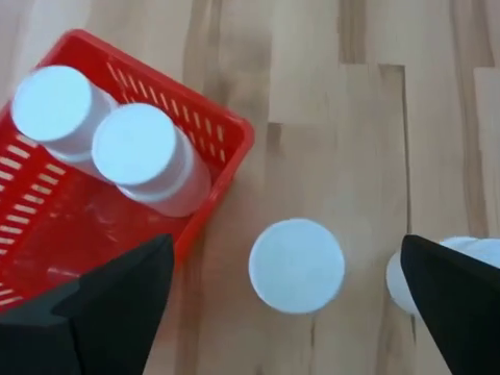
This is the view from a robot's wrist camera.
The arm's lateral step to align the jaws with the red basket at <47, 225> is 0.141 m to the left.
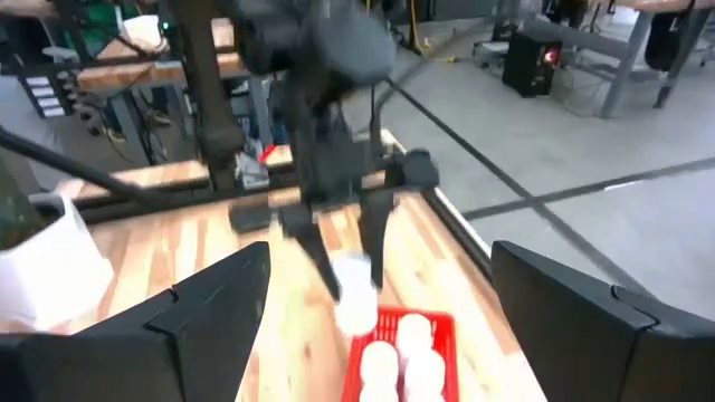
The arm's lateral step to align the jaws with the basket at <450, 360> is 0.091 m to the right.
